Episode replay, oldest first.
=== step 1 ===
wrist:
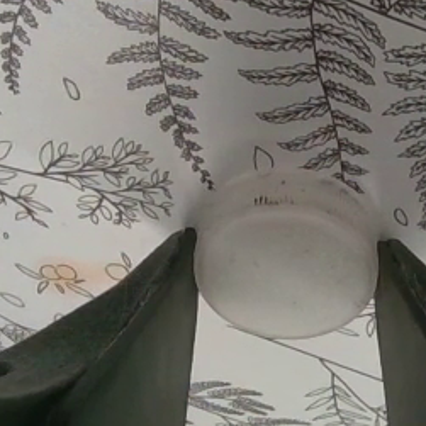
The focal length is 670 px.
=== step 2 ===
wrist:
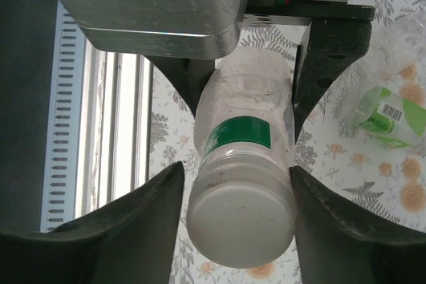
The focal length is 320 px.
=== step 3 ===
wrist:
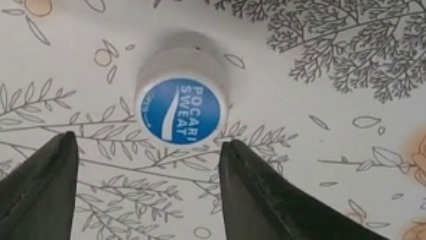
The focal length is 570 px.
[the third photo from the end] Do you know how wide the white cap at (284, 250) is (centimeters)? 4 centimeters.
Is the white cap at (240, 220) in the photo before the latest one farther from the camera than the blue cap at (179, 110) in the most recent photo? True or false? False.
